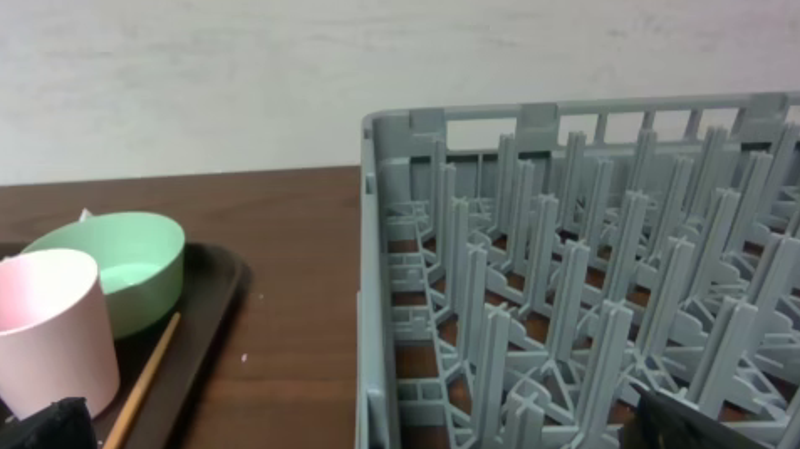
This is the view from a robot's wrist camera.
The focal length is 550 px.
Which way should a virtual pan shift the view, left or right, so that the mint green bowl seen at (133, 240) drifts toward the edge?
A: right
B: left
A
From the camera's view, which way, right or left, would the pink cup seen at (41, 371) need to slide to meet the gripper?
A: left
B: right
B
